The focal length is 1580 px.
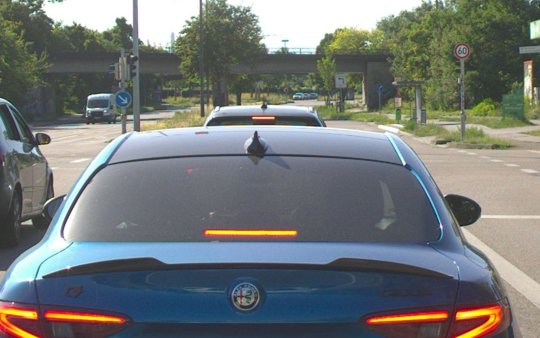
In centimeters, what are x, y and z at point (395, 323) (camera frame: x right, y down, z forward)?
(37, 45, 461)

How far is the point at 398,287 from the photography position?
15.0ft

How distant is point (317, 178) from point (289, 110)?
35.6 ft

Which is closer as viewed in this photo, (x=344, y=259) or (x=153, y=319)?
(x=153, y=319)

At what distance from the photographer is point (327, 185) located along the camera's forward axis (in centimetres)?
522

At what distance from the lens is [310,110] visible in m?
15.9

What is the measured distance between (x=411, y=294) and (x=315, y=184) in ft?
2.38

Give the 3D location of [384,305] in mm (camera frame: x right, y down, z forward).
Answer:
(333, 395, 4596)

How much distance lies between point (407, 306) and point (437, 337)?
0.15 meters

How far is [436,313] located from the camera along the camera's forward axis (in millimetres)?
4632

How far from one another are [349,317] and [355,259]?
360 mm

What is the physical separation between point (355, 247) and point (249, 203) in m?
0.35

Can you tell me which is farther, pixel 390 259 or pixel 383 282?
pixel 390 259

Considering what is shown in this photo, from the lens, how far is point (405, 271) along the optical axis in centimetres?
479

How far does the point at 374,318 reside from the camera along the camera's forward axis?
15.0 feet

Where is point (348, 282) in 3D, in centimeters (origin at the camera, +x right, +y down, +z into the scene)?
(23, 33, 459)

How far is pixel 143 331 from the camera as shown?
4.58 metres

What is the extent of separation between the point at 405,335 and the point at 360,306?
6.6 inches

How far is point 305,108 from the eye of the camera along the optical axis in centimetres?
1633

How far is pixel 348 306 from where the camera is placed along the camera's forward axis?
15.1ft

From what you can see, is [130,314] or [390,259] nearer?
[130,314]
